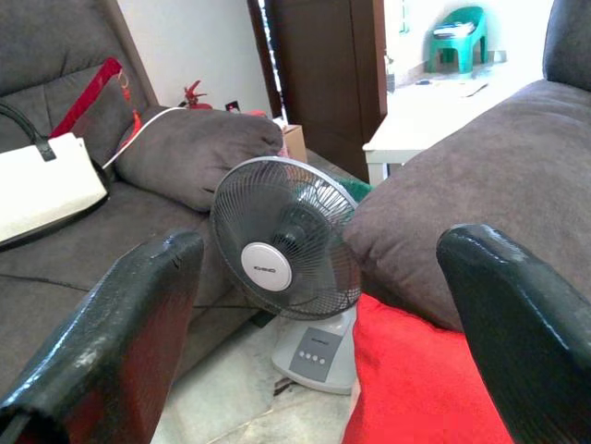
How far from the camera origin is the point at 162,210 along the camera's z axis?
84.9 centimetres

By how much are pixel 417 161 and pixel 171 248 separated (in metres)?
0.51

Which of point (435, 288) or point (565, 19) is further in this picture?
point (565, 19)

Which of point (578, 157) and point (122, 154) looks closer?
point (578, 157)

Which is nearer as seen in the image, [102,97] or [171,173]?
[171,173]

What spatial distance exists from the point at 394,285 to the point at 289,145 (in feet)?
2.76

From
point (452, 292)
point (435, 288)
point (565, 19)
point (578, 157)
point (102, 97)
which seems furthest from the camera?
point (102, 97)

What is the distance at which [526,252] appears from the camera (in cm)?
8.0

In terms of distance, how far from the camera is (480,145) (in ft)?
1.76

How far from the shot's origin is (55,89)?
1.03 meters

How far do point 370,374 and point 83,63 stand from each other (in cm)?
114.8

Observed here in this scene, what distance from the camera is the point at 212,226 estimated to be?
2.457ft

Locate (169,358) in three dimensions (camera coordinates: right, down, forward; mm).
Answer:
(-27, 29, 79)

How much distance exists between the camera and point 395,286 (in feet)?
1.45

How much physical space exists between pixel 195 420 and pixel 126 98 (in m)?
0.88

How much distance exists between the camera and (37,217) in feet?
2.79

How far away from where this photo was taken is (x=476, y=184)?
45.7 centimetres

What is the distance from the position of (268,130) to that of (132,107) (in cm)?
48.9

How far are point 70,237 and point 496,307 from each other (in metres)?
0.89

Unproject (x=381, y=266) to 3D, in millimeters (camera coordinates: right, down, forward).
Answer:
(105, 54, 448)

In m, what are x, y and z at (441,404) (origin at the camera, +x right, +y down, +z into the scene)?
(0.146, 0.180, 0.364)

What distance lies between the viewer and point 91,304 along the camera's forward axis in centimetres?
6.4

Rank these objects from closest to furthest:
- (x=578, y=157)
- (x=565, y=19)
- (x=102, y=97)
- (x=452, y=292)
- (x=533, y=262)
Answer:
(x=533, y=262) < (x=452, y=292) < (x=578, y=157) < (x=565, y=19) < (x=102, y=97)
